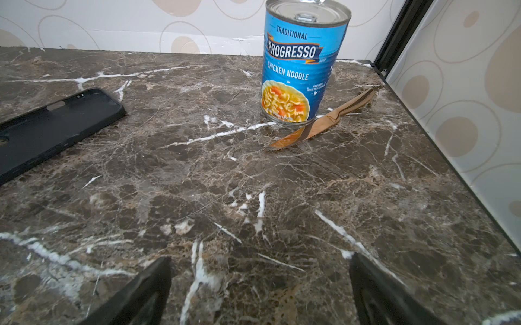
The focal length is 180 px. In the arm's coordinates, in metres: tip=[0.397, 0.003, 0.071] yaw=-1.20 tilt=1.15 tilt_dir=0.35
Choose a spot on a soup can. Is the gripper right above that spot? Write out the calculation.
Soup can: pixel (304, 25)
Going straight down, the gripper lands at: (255, 282)
Offset right in the image ≈ 0.039 m
Offset up in the image ≈ 0.163 m
Image right, in the arm's axes = (cos(yaw), sin(yaw)) = (cos(-1.20), sin(-1.20)) = (0.362, -0.932)
Image up, in the arm's axes = (-sin(yaw), cos(yaw)) = (0.932, 0.362)
Move = offset right × image right + offset up × image up = 0.039 × (0.362, -0.932) + 0.163 × (0.932, 0.362) = (0.166, 0.023) m
Goal = tip + move = (0.397, 0.003) + (0.166, 0.023) = (0.563, 0.026) m
Distance to move = √(0.166² + 0.023²) = 0.168 m
Lined up (within 0.02 m)? 0.168 ≥ 0.02, so no
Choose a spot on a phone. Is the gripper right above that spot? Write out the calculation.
Phone: pixel (93, 106)
Going straight down, the gripper lands at: (255, 282)
Offset right in the image ≈ -0.213 m
Offset up in the image ≈ 0.185 m
Image right, in the arm's axes = (cos(yaw), sin(yaw)) = (cos(-1.20), sin(-1.20)) = (0.362, -0.932)
Image up, in the arm's axes = (-sin(yaw), cos(yaw)) = (0.932, 0.362)
Move = offset right × image right + offset up × image up = -0.213 × (0.362, -0.932) + 0.185 × (0.932, 0.362) = (0.095, 0.265) m
Goal = tip + move = (0.397, 0.003) + (0.095, 0.265) = (0.492, 0.268) m
Distance to move = √(0.095² + 0.265²) = 0.282 m
Lined up (within 0.02 m)? 0.282 ≥ 0.02, so no
